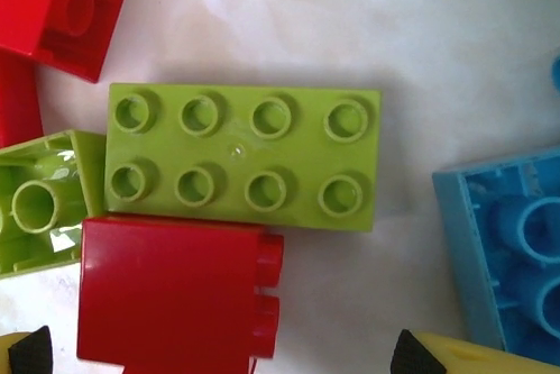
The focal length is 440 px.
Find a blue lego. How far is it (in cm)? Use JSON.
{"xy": [507, 208], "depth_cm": 9.3}
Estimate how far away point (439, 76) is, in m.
0.111
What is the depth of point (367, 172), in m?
0.096
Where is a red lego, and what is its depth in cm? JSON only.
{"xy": [46, 3], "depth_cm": 9.7}
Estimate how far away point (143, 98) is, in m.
0.102
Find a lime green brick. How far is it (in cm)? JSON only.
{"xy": [264, 155], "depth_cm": 10.0}
